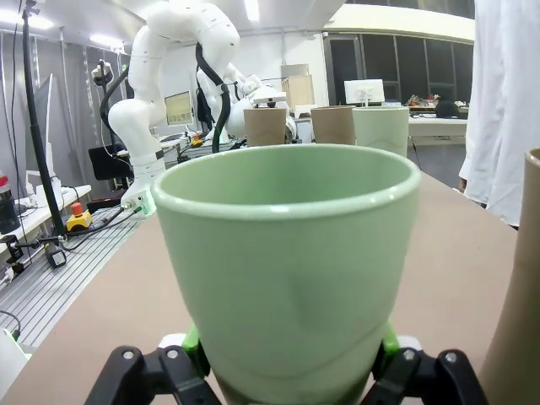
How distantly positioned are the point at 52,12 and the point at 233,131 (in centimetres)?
361.1

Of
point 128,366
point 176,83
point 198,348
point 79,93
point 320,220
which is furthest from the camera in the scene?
point 176,83

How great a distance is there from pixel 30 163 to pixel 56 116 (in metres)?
3.103

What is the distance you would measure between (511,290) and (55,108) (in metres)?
4.609

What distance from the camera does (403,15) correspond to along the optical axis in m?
4.752

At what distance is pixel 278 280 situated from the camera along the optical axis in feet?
0.198

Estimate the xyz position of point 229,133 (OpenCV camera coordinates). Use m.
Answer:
(-0.114, -0.219, 0.827)

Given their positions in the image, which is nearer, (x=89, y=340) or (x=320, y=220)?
(x=320, y=220)

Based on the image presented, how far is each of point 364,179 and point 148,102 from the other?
3.085 feet

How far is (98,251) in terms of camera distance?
764 millimetres

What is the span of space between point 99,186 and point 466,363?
16.577 feet

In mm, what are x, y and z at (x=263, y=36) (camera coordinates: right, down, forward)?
(-128, -3295, 5054)

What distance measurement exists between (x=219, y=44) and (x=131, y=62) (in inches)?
11.71

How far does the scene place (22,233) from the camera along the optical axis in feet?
2.299

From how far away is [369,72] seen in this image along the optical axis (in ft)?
17.259

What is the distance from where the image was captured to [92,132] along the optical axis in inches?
165.35

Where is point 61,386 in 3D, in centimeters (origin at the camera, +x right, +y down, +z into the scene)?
(-18.2, 15.2, 18.6)

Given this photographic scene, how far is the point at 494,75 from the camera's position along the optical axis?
542 mm

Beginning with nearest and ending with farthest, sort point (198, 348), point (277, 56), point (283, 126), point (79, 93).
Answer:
1. point (198, 348)
2. point (283, 126)
3. point (79, 93)
4. point (277, 56)

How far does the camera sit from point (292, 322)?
0.215 ft

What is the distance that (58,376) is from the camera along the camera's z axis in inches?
7.71

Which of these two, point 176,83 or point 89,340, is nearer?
point 89,340

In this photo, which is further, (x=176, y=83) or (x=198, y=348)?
(x=176, y=83)
